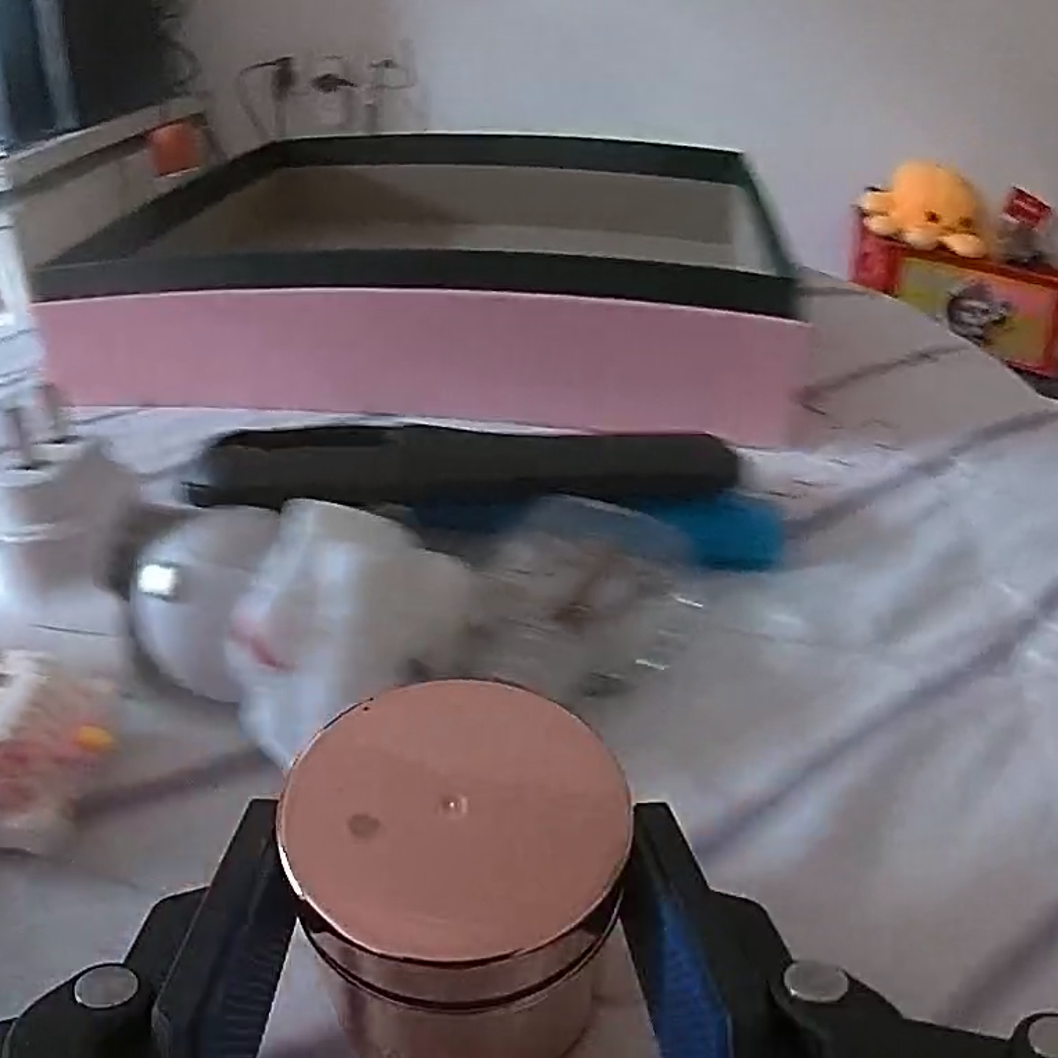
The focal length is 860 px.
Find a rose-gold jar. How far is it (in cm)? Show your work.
Position in the image: (451, 827)
Endpoints: (309, 934), (630, 832)
Size in the image = √((630 - 309)² + (934 - 832)²) = 337 px
Actual size ≈ 4.0 cm
Depth = focal length · actual size / size in the image = 860 · 4.0 / 337 = 10.2 cm
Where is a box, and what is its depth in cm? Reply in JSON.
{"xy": [1006, 308], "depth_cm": 99.1}
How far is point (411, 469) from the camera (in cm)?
21.0
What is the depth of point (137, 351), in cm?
29.4
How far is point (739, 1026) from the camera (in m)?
0.068
